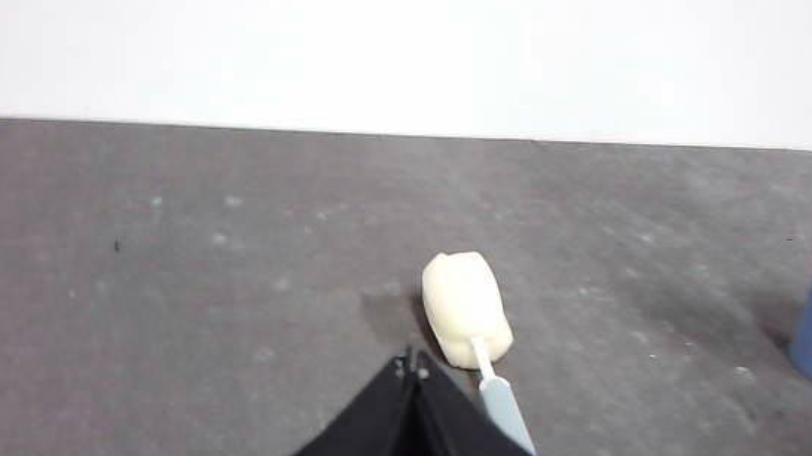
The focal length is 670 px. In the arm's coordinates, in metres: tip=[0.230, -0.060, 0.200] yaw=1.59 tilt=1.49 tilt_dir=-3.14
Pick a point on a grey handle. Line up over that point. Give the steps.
Grey handle: at (497, 395)
Where the gripper would land: below the picture
Gap right in the picture ~ 0.079 m
Gap up in the picture ~ 0.218 m
Picture right, in the arm's axes = (cos(yaw), sin(yaw)) = (cos(1.59), sin(1.59)) = (-0.019, 1.000)
Picture up, in the arm's axes = (-sin(yaw), cos(yaw)) = (-1.000, -0.019)
Move = gap right * picture right + gap up * picture up = 0.079 * (-0.019, 1.000) + 0.218 * (-1.000, -0.019) = (-0.220, 0.075) m
New position = tip + move = (0.230, -0.060) + (-0.220, 0.075) = (0.010, 0.015) m
Distance to move = sqrt((-0.220)**2 + 0.075**2) = 0.232 m
Already lined up (within 0.02 m)? 0.232 >= 0.02, so no
